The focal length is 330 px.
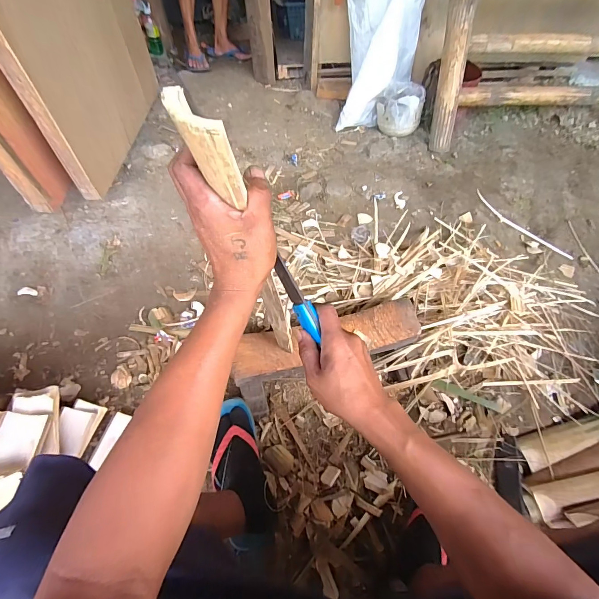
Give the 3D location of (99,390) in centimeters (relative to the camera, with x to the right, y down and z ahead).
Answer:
(-45.2, 20.4, 77.5)

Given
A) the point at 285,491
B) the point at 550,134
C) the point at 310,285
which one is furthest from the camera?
the point at 550,134

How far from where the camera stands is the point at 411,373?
798mm

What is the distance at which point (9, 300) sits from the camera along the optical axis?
0.90 m

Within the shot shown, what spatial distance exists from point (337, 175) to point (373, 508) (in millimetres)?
1035

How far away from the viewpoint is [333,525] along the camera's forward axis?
0.66 meters

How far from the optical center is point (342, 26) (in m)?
1.29

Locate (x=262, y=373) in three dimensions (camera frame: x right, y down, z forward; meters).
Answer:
(-0.077, 0.156, 0.714)

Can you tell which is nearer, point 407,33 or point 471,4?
point 471,4

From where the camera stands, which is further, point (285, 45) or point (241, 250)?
point (285, 45)

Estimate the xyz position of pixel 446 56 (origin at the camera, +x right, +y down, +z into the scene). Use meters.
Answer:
(0.509, -0.837, 1.124)

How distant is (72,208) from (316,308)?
3.497 ft

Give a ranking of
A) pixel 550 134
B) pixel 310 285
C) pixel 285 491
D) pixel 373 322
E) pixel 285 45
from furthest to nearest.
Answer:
pixel 285 45, pixel 550 134, pixel 310 285, pixel 373 322, pixel 285 491

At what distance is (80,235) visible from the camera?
1.01 metres

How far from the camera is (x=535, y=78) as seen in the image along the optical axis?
1.62 meters

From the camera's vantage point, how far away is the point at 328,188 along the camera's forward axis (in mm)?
1185

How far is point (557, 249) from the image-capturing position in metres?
1.12

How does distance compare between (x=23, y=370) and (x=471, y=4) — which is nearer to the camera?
(x=23, y=370)

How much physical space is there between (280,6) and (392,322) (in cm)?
191.2

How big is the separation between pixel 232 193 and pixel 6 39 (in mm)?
826

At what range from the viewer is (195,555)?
0.34 meters

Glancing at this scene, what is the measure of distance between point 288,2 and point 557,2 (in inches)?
47.79

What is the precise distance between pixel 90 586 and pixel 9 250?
1.09 meters
